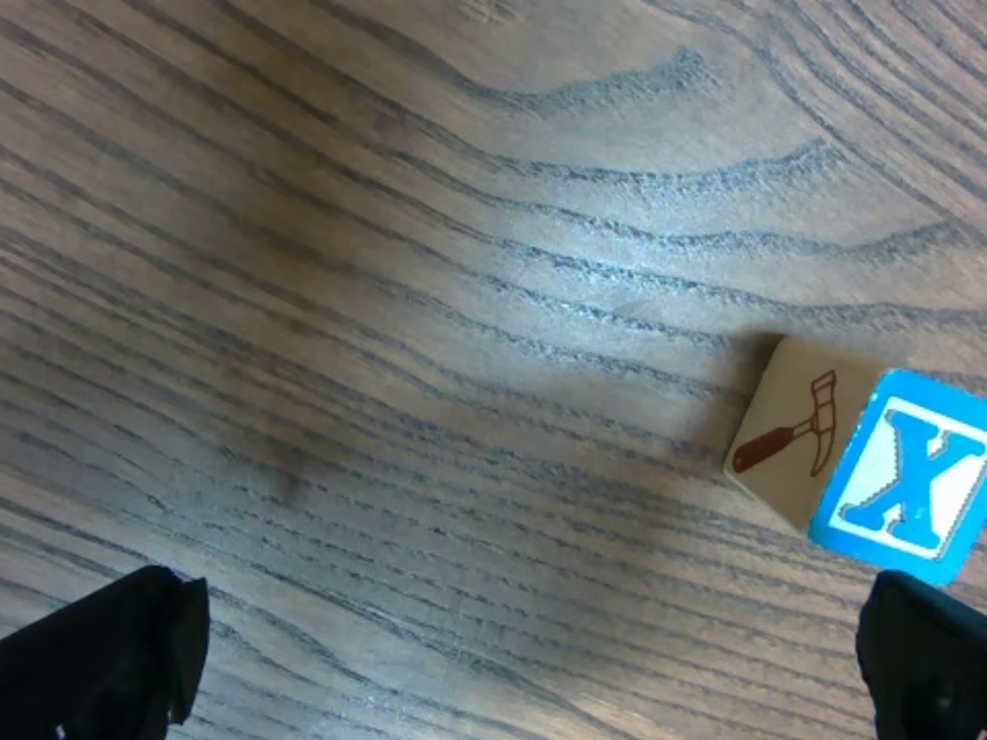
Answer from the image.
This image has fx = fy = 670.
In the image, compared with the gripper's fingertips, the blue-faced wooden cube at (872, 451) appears higher.
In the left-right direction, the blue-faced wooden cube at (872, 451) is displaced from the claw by 58 millimetres to the right.
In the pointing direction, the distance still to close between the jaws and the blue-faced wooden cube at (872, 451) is 18 millimetres.
